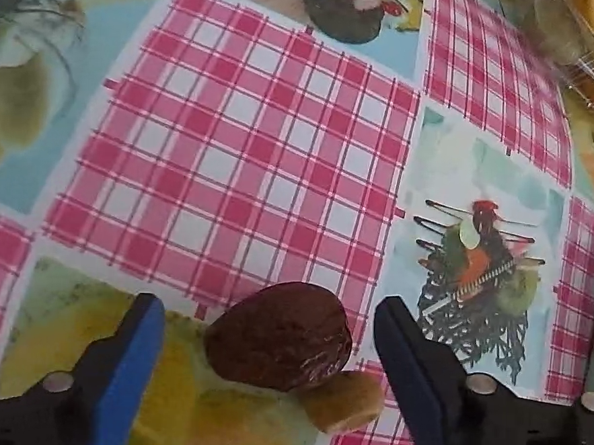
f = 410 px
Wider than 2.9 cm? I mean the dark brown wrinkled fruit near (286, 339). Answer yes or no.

Yes.

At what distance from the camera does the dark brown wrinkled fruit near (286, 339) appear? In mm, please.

Around 111 mm.

